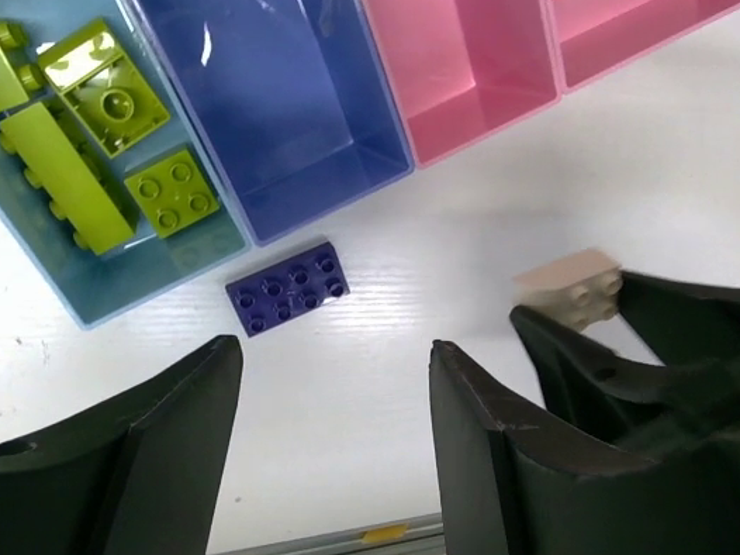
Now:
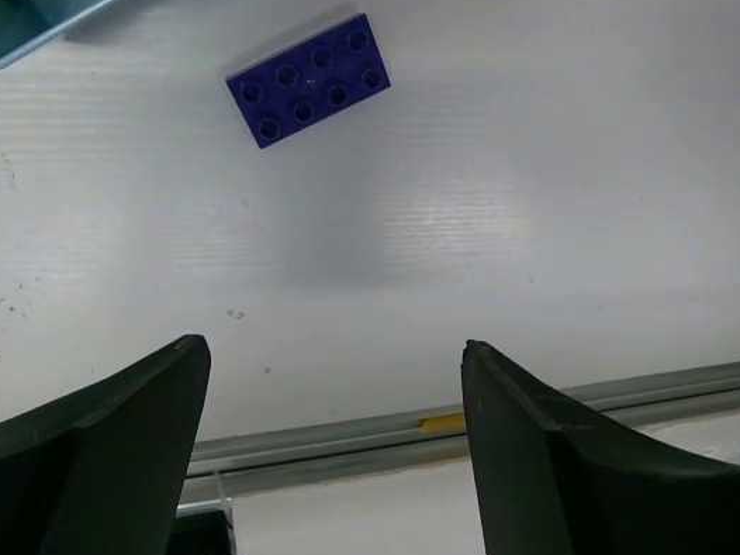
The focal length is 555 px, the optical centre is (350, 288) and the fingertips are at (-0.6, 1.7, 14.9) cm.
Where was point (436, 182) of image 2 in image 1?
[379, 354]
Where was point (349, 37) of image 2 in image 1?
[321, 264]
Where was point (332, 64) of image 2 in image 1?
[308, 281]
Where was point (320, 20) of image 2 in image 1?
[299, 247]
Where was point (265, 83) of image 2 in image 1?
[257, 295]
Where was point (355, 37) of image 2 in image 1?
[326, 264]
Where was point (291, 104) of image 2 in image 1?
[275, 309]
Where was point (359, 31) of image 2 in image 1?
[329, 260]
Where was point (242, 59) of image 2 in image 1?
[239, 273]
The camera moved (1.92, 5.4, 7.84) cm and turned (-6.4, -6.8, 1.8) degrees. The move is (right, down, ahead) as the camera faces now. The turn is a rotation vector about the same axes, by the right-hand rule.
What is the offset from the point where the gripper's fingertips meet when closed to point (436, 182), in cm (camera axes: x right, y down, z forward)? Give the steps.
In image 1: (379, 354)
Lens distortion: small
Corrected for the turn = (379, 354) rotated by (6.4, 6.8, -1.8) degrees = (447, 290)
Parallax in y = 290 − 182 = 108 px
Pixels from centre = 290 − 288 = 2 px
Depth = (focal length × move down − pixels from centre × move ahead) ÷ parallax = (555 × 5.4 − 2 × 7.84) ÷ 108 = (2997 − 15.68) ÷ 108 = 2981.32 ÷ 108 = 27.6 cm
Right of the camera = (x − centre x) × depth ÷ focal length = (436 − 350) × 27.6 ÷ 555 = 4.3 cm
Down from the camera = (y − centre y) × depth ÷ focal length = (182 − 288) × 27.6 ÷ 555 = -5.3 cm
From the fingertips = (right, down, depth) − fingertips = (4.3, -5.3, 27.6) − (-0.6, 1.7, 14.9) = (4.9, -7.0, 12.7) cm
Between the fingers? no
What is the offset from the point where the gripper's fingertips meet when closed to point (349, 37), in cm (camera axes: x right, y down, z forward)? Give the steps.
In image 1: (321, 264)
Lens distortion: small
Corrected for the turn = (321, 264) rotated by (6.4, 6.8, -1.8) degrees = (385, 201)
Parallax in y = 201 − 37 = 164 px
Pixels from centre = 201 − 288 = -87 px
Depth = (focal length × move down − pixels from centre × move ahead) ÷ parallax = (555 × 5.4 − (-87) × 7.84) ÷ 164 = (2997 − (-682.08)) ÷ 164 = 3679.08 ÷ 164 = 22.4 cm
Right of the camera = (x − centre x) × depth ÷ focal length = (349 − 350) × 22.4 ÷ 555 = 0.0 cm
Down from the camera = (y − centre y) × depth ÷ focal length = (37 − 288) × 22.4 ÷ 555 = -10.1 cm
From the fingertips = (right, down, depth) − fingertips = (0.0, -10.1, 22.4) − (-0.6, 1.7, 14.9) = (0.6, -11.8, 7.5) cm
Between the fingers? no
